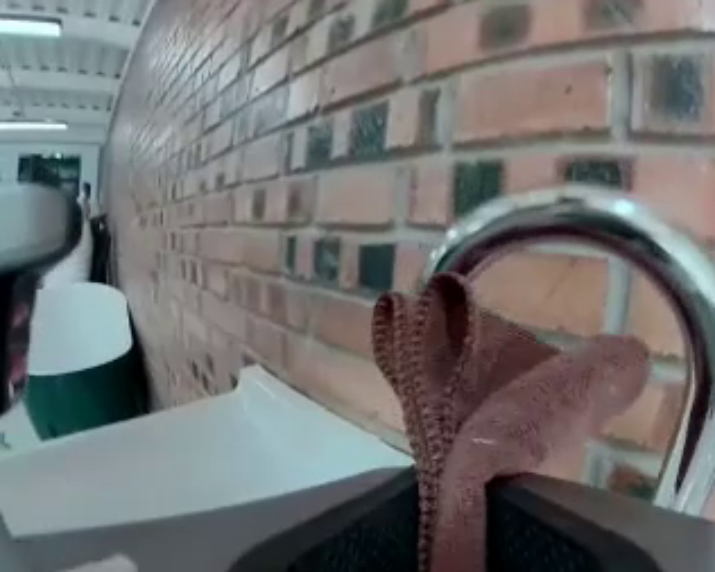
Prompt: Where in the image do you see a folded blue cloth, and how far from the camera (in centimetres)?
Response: I can't find the folded blue cloth in this picture.

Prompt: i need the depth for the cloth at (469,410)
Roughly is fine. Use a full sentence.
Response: The distance from the camera to the cloth at (469,410) is 10 cm.

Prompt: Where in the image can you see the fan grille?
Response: The camera can't see the fan grille from here.

